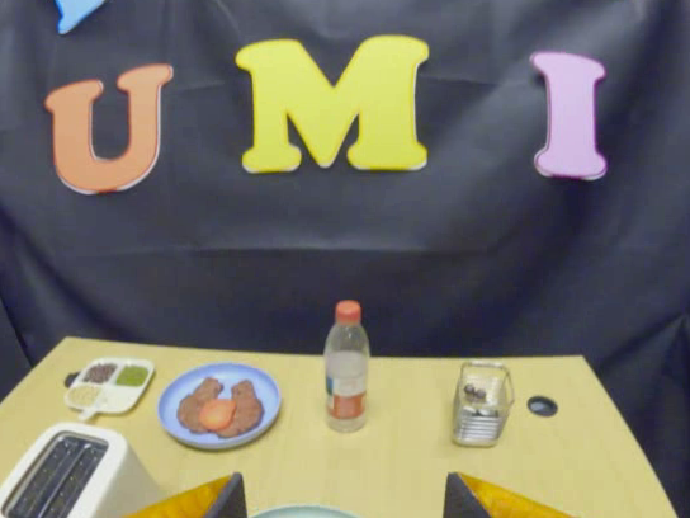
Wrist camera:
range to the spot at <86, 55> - 649 mm
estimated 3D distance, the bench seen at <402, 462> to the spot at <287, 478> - 164 mm
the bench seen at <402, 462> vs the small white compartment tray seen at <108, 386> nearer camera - the bench
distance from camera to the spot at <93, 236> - 778 mm
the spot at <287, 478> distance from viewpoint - 471 mm
